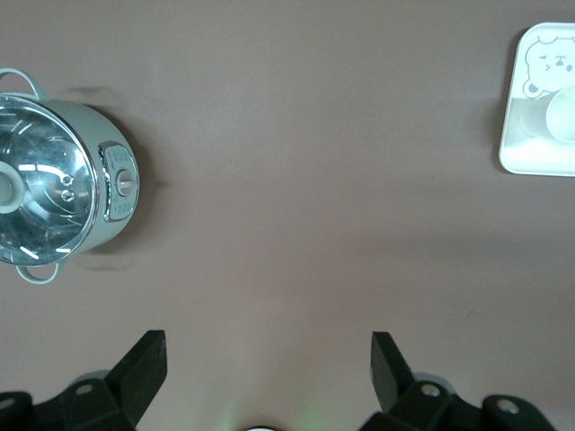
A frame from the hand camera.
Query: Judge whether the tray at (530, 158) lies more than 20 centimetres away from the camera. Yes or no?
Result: Yes.
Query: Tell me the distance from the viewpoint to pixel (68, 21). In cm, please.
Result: Along the camera's viewing axis, pixel (68, 21) is 56.6 centimetres out.
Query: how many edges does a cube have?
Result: 12 edges
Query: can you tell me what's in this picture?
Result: a robot's black gripper fingers reach over a plain light surface, with a pale electric pot with a clear lid on the left and a white tray holding a small round white item at the upper right.
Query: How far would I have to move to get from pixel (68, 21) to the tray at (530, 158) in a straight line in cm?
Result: In the real scene, pixel (68, 21) and the tray at (530, 158) are separated by 78.2 centimetres, point to point.
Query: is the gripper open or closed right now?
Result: it's open
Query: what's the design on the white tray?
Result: a cartoon bear-like animal
